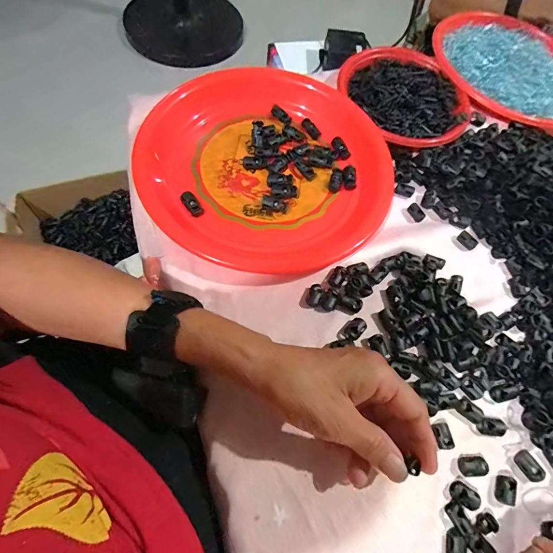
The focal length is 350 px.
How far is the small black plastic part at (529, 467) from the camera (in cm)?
28.2
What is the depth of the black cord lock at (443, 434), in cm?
28.7
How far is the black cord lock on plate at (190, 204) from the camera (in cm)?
34.4
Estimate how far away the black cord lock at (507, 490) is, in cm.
27.4
